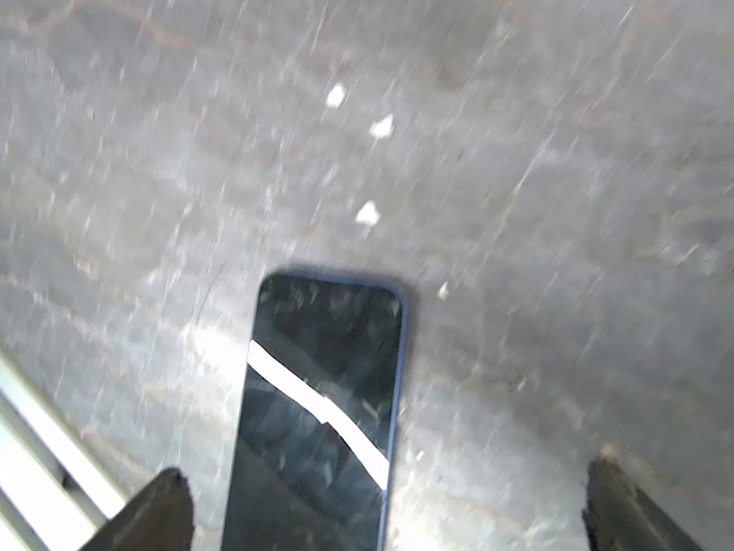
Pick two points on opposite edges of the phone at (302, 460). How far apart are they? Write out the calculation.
Physical size ≈ 7.1 cm
Edges: (235, 451), (388, 472)
Size in pixels = √((388 − 235)² + (472 − 451)²) = 154 px
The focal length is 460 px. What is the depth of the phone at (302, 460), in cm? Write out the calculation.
Depth = focal length × physical size ÷ size in pixels = 460 × 7.1 ÷ 154 = 21.2 cm
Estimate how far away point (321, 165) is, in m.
0.23
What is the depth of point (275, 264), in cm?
22.8
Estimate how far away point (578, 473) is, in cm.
19.3
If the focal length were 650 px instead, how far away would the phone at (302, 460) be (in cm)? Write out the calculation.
Depth = focal length × physical size ÷ size in pixels = 650 × 7.1 ÷ 154 = 30.0 cm
